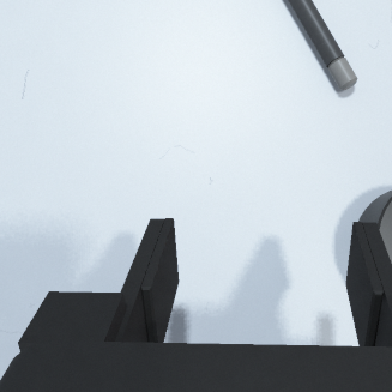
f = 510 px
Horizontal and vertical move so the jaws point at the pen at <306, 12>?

0.6 inches right, 1.8 inches up.

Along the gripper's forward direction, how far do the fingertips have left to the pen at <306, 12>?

3.4 inches.

